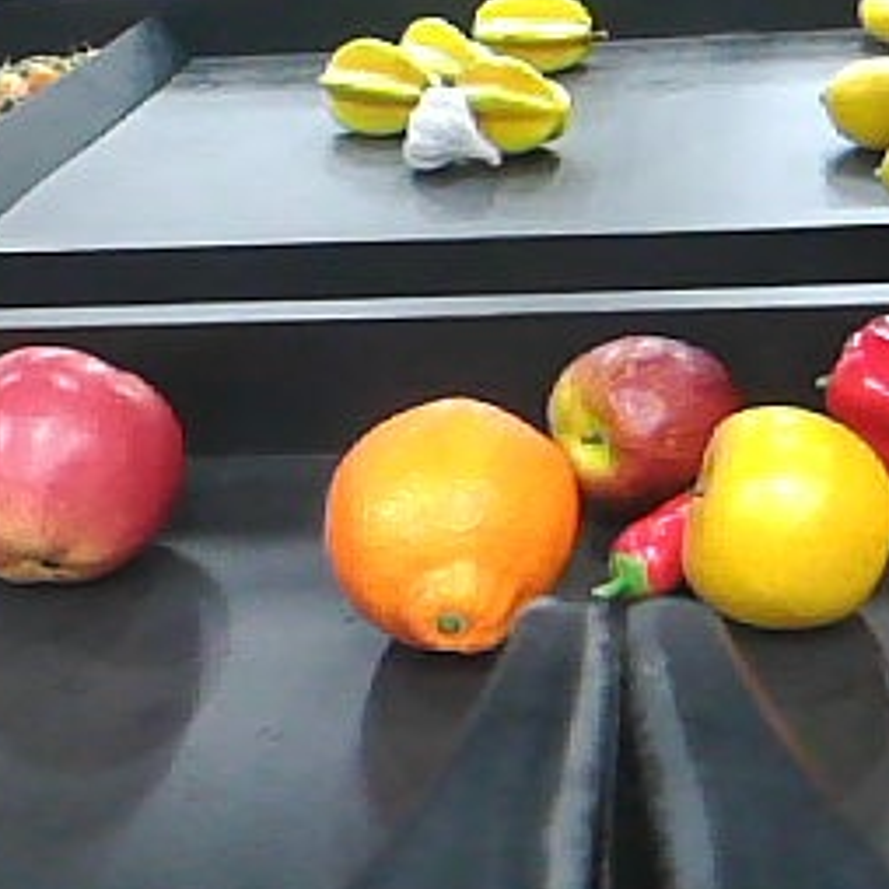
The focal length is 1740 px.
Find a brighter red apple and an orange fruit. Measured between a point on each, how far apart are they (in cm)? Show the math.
Brighter red apple: pixel (64, 449), depth: about 67.4 cm
Orange fruit: pixel (453, 509), depth: about 60.7 cm
Offset in the image plane: about 15.7 cm
Depth offset = 67.4 - 60.7 = 6.7 cm
Straight-line distance = sqrt(offset in the image plane^2 + depth offset^2) = sqrt(15.7^2 + 6.7^2) = 17.1 cm
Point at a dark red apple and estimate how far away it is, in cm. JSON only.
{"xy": [638, 404], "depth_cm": 69.7}
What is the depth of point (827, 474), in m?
0.615
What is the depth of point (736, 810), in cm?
8.9
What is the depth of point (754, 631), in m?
0.640
